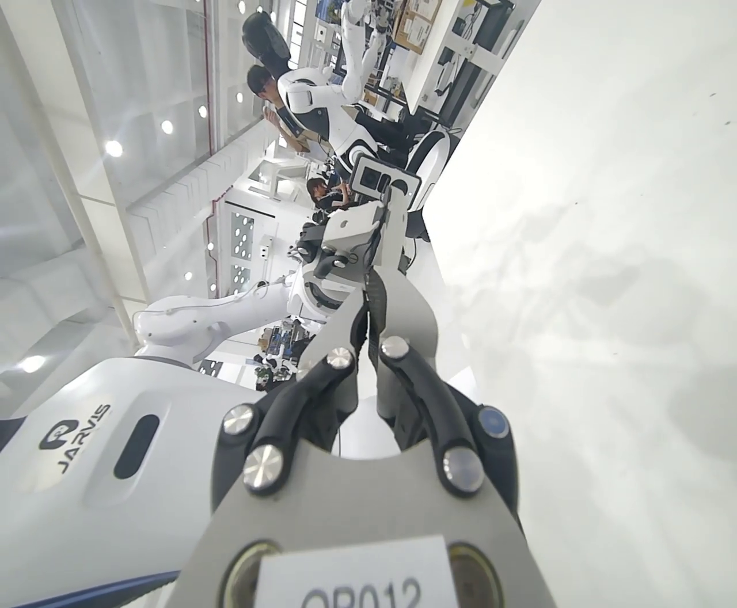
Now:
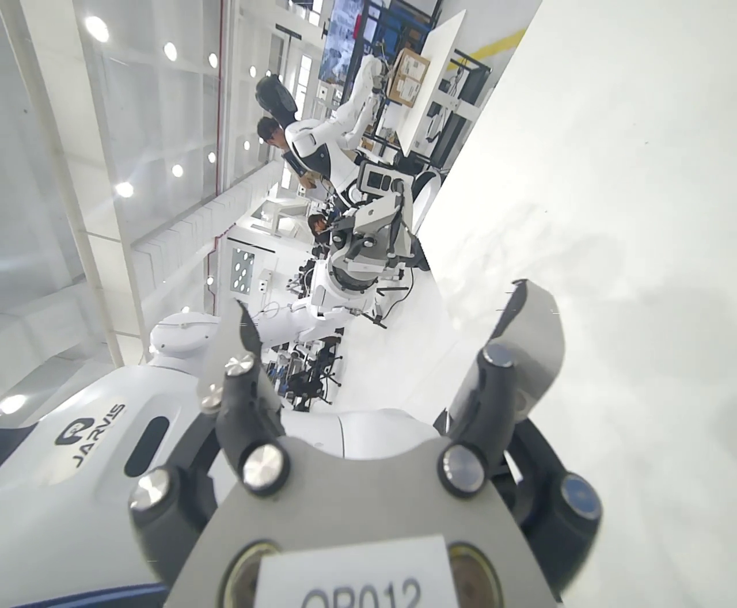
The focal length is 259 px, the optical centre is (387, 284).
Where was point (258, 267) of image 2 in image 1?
[259, 232]
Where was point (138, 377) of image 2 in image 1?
[125, 371]
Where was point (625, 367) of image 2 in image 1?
[666, 418]
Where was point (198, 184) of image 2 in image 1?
[190, 142]
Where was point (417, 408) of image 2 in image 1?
hidden
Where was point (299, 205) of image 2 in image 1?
[298, 166]
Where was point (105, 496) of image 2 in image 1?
[94, 500]
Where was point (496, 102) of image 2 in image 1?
[524, 53]
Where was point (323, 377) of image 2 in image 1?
hidden
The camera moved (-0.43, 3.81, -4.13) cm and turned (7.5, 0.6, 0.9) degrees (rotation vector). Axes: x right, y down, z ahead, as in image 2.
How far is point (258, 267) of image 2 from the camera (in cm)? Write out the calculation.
Match in image 1: (259, 232)
Lens distortion: small
Without the rotation = (259, 232) rotated by (-7.5, -0.6, -0.9) degrees = (257, 268)
Shift in x = 257 - 258 = -1 px, too small to triangulate
Estimated depth ~ 472.0 cm
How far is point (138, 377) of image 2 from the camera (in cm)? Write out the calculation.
Match in image 1: (125, 371)
Lens distortion: small
Without the rotation = (125, 371) rotated by (-7.5, -0.6, -0.9) degrees = (106, 416)
Shift in y = 416 - 377 = 39 px
Pixels from centre = 416 - 284 = 132 px
Depth = (focal length * move down - pixels from centre * move ahead) / shift = (259 * 3.81 - 132 * (-4.13)) / 39 = (986.79 - (-545.16)) / 39 = 1531.95 / 39 = 39.3 cm
